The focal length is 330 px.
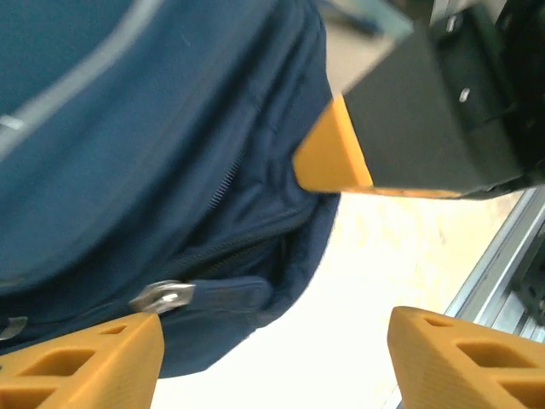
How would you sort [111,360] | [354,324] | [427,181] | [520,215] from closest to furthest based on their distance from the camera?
[111,360] → [427,181] → [354,324] → [520,215]

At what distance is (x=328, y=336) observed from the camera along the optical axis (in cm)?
23.3

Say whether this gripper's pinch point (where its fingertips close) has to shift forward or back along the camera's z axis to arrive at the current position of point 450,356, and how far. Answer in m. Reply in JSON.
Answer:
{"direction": "back", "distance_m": 0.029}

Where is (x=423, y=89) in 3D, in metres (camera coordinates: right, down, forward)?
(0.042, -0.031, 0.091)

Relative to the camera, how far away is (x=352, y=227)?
265 mm

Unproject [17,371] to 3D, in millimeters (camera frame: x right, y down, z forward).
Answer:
(-48, 32, 63)

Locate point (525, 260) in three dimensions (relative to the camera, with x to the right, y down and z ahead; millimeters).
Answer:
(261, 57, 336)

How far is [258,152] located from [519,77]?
0.087 m

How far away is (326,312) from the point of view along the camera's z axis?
237 mm

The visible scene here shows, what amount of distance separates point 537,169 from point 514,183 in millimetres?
11

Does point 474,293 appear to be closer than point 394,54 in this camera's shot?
No

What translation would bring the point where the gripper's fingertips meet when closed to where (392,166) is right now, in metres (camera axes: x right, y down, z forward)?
(0.034, -0.046, 0.004)

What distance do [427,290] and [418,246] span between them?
0.037 meters

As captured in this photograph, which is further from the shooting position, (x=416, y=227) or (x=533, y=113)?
(x=416, y=227)

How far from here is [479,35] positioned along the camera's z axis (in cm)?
8.0

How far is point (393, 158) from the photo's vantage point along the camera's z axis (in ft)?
0.317

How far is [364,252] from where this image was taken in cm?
26.3

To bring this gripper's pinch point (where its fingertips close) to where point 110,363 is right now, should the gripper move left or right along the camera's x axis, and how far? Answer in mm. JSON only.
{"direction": "left", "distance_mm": 34}

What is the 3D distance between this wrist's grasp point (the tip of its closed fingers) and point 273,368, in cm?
13.9

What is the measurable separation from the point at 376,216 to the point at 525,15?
0.211m

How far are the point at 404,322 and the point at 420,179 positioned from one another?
38 millimetres

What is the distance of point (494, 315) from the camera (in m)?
0.304

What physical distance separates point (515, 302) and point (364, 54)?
0.280m

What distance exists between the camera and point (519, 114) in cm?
7.9

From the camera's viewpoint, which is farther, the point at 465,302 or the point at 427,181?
the point at 465,302

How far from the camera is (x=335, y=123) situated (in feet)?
0.352

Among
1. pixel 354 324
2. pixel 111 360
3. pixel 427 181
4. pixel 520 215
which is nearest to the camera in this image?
pixel 111 360
